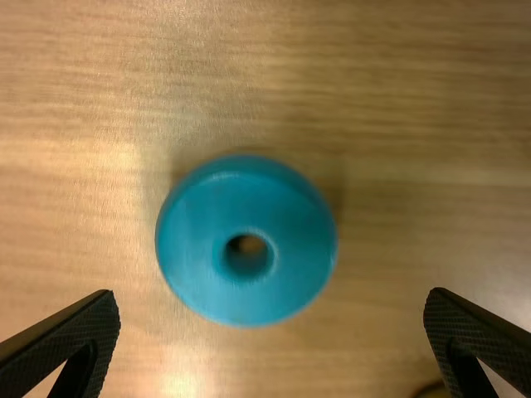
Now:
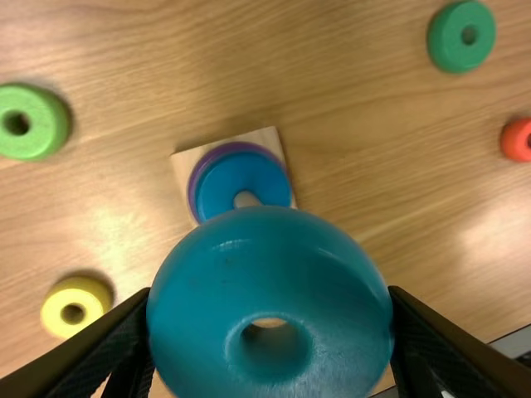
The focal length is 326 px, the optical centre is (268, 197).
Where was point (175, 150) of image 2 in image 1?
out of view
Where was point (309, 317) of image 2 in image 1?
moved
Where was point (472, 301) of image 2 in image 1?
out of view
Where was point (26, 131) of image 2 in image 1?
out of view
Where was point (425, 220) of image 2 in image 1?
out of view
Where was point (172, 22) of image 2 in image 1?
out of view
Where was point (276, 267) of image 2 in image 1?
moved
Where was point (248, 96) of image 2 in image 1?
out of view
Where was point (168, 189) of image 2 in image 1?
out of view
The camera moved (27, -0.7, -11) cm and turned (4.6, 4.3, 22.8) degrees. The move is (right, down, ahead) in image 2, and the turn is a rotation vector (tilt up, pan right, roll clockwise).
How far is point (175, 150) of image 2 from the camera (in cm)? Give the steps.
In image 1: out of view, so can't triangulate
Depth ≈ 26.0 cm
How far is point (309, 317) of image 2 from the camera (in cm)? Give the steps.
In image 1: it moved, so can't triangulate
Depth ≈ 7.2 cm
